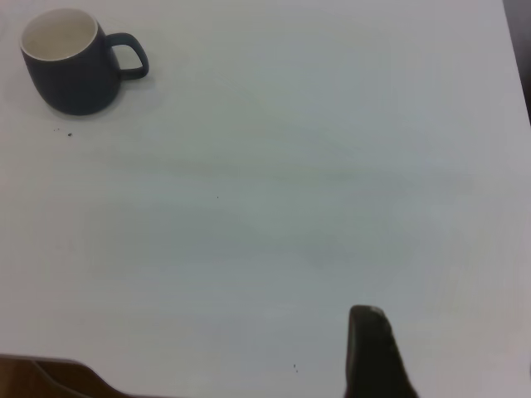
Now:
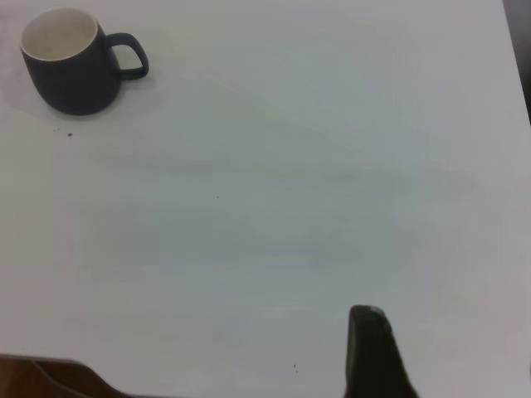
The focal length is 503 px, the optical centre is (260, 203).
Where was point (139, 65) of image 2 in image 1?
[139, 64]
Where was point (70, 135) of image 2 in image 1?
[69, 135]
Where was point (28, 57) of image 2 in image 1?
[28, 57]
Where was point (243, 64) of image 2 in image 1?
[243, 64]
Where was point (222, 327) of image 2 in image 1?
[222, 327]
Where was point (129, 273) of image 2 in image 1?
[129, 273]
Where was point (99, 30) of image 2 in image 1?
[100, 30]
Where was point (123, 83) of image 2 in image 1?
[123, 83]
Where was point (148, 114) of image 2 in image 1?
[148, 113]
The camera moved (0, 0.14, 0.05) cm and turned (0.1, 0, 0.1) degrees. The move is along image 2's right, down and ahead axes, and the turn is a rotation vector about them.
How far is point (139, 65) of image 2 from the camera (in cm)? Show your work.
Match in image 1: (139, 64)
Lens distortion: small
With the camera's turn undone = (139, 64) rotated by (-0.1, 0, -0.1) degrees = (139, 65)
Disparity in x = 139 - 139 = 0 px, too small to triangulate
Depth by eye ≈ 59.9 cm
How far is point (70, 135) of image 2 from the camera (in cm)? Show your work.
Match in image 1: (69, 135)
Lens distortion: small
With the camera's turn undone = (69, 135) rotated by (-0.1, 0, -0.1) degrees = (69, 136)
Disparity in x = 69 - 70 = -1 px, too small to triangulate
Depth by eye ≈ 55.8 cm
